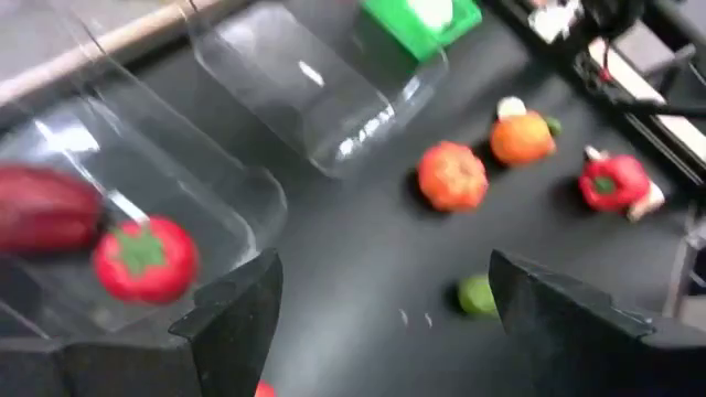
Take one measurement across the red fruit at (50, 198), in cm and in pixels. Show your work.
Real size ≈ 6.2 cm
Opposite edges: (50, 170), (50, 250)
Apparent size = 250 - 170 = 80 px
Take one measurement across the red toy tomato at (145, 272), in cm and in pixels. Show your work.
Real size ≈ 6.0 cm
Opposite edges: (145, 222), (145, 301)
Apparent size = 301 - 222 = 79 px
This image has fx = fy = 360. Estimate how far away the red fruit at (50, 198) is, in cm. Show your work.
Depth = focal length × real size / apparent size = 360 × 6.2 / 80 = 27.9 cm
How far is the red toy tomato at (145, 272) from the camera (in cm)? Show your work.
Depth = focal length × real size / apparent size = 360 × 6.0 / 79 = 27.3 cm
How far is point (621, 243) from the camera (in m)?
0.535
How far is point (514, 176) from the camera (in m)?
0.509
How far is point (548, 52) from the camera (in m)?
0.636
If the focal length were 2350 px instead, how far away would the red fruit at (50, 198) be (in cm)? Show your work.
Depth = focal length × real size / apparent size = 2350 × 6.2 / 80 = 182.1 cm
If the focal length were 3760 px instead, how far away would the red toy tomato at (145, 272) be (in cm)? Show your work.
Depth = focal length × real size / apparent size = 3760 × 6.0 / 79 = 285.6 cm
